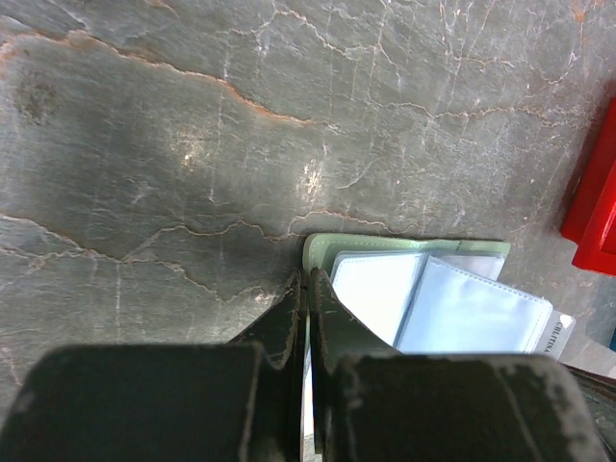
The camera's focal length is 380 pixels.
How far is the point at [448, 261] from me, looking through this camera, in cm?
Depth: 19.7 cm.
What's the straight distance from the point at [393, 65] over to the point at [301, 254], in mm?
Straight line: 78 mm.
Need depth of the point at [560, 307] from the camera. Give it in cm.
35.1 cm from the camera.
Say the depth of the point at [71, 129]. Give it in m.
Roughly 0.092 m from the viewpoint.
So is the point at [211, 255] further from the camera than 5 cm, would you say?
Yes
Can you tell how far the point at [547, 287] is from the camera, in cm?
Its depth is about 31.1 cm.
